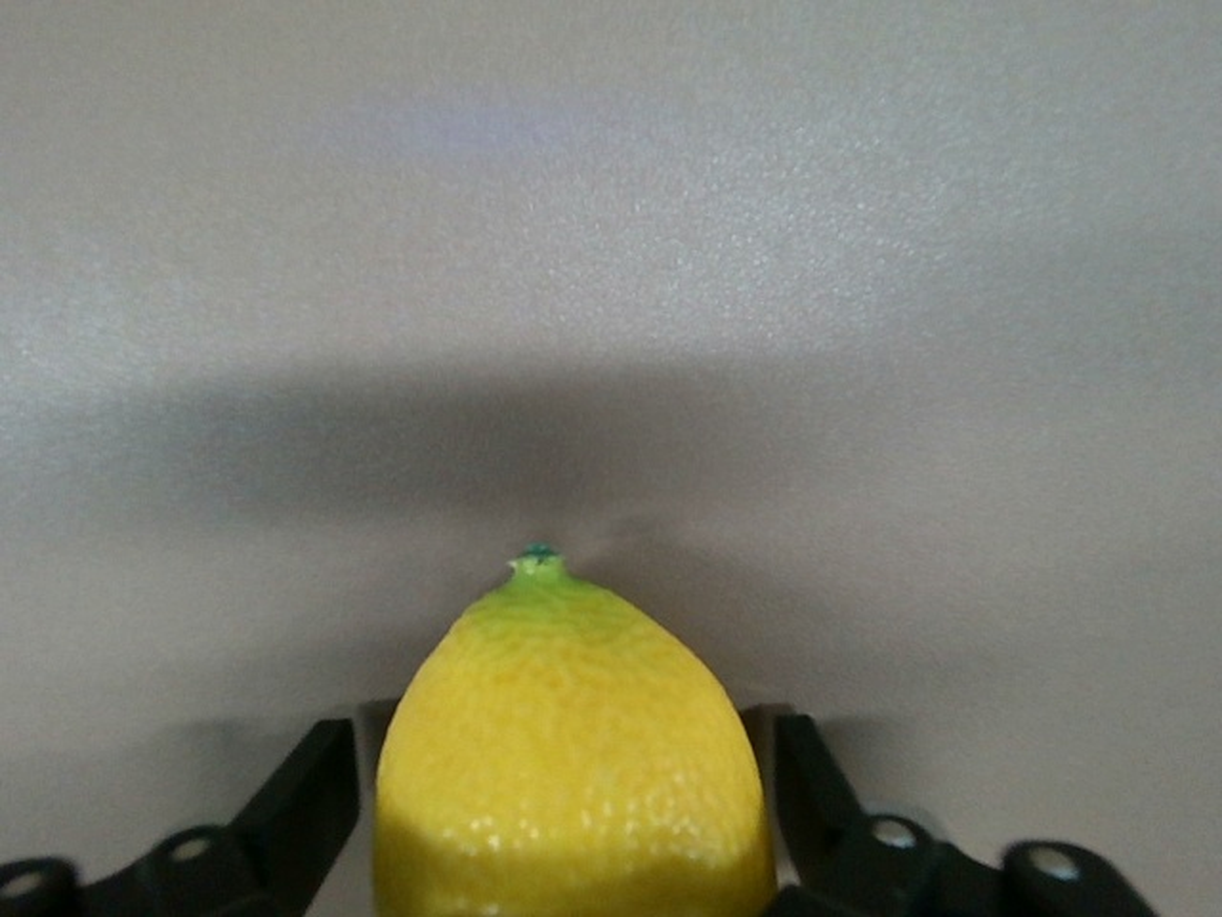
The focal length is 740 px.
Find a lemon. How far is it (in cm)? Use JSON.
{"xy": [569, 774], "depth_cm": 9.8}
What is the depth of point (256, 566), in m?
0.146
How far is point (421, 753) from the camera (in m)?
0.107
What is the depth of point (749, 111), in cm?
13.1
